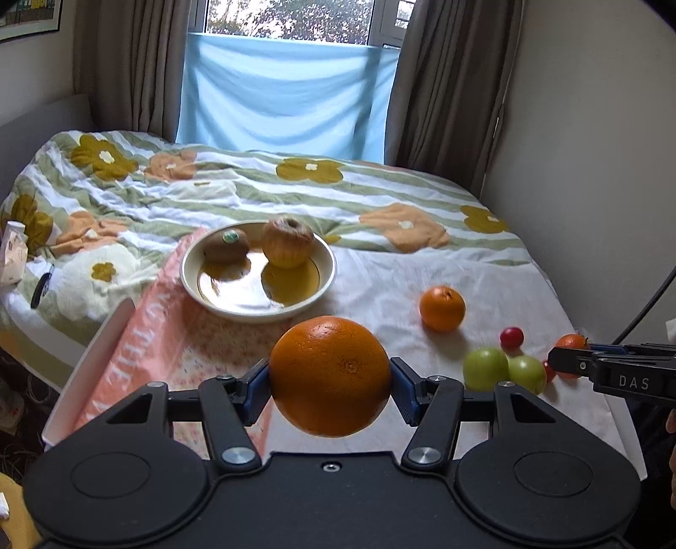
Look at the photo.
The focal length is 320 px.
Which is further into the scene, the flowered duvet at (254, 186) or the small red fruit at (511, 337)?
The flowered duvet is farther.

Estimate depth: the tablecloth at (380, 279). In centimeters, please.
It's roughly 44.7 cm from the lens.

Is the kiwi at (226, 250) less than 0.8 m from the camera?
yes

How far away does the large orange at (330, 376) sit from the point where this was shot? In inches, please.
It's 4.6 in away.

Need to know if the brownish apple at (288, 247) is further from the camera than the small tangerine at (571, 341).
yes

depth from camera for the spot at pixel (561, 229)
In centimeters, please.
Roughly 92.9 cm from the viewpoint.

